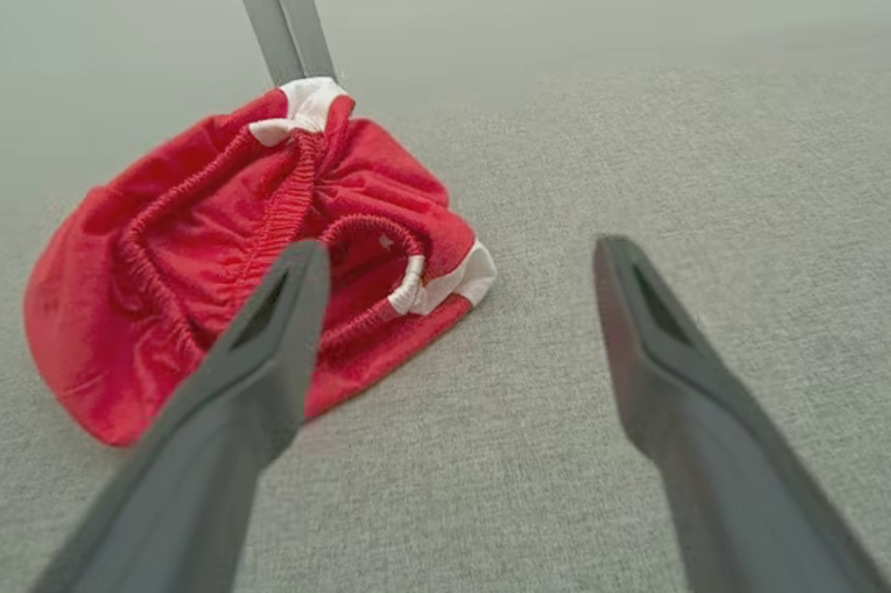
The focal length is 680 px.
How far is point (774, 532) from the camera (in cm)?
6.4
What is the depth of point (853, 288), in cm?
25.7
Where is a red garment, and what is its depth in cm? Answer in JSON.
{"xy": [287, 172], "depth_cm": 27.5}
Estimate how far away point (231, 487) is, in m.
0.072
